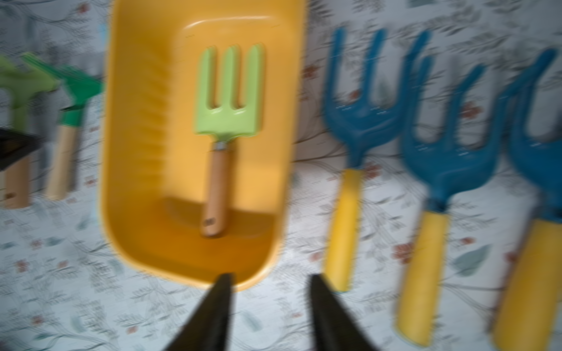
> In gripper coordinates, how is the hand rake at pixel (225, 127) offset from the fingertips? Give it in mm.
53 left, then 34 up, then 146 forward
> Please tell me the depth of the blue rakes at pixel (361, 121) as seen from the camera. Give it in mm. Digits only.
180
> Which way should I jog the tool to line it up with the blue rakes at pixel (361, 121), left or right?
right
